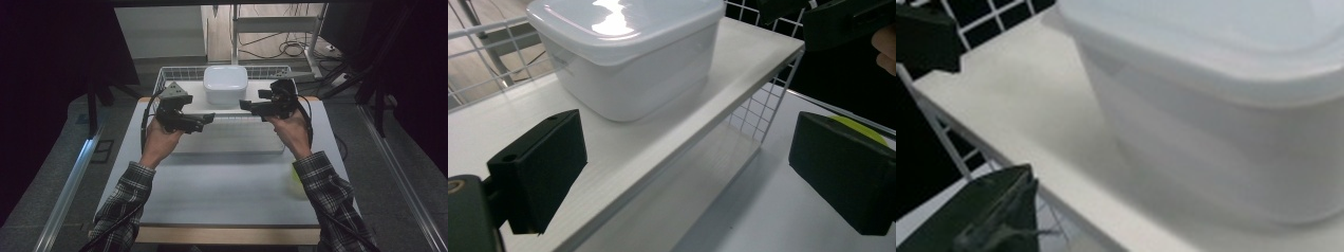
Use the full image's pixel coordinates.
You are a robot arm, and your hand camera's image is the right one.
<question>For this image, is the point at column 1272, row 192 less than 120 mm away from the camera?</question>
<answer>no</answer>
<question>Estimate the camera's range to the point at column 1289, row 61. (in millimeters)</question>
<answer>Its depth is about 126 mm.</answer>
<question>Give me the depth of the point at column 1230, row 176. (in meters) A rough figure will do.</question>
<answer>I'd estimate 0.16 m.</answer>
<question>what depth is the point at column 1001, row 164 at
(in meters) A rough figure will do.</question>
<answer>0.25 m.</answer>
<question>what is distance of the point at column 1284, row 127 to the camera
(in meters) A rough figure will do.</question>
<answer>The camera is 0.13 m from the point at column 1284, row 127.</answer>
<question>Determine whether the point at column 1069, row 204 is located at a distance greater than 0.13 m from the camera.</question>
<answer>yes</answer>
